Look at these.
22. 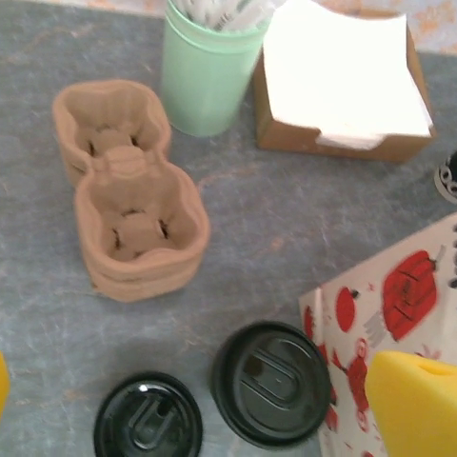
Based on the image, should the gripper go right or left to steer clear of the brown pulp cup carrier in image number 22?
right
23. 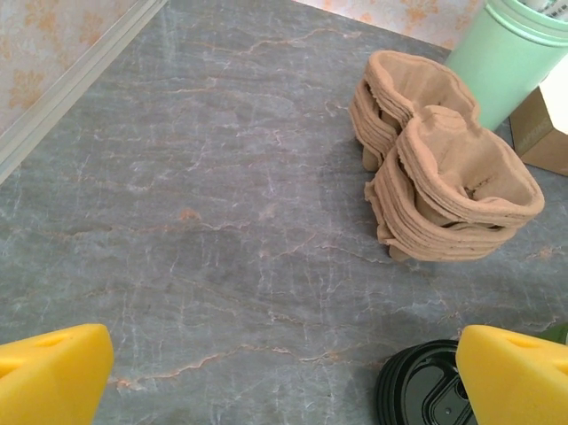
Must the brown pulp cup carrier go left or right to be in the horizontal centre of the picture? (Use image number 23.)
left
